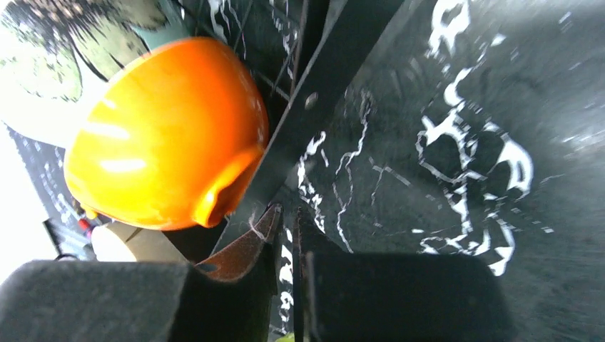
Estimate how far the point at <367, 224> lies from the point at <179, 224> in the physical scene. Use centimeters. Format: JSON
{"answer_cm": 11.8}
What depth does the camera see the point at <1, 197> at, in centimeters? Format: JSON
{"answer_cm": 66.2}
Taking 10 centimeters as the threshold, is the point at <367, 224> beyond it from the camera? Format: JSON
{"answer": true}
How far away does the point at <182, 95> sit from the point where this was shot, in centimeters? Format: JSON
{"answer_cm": 13.4}
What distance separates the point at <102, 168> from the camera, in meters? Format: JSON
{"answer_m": 0.133}
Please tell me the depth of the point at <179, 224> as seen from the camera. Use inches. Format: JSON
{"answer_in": 6.3}
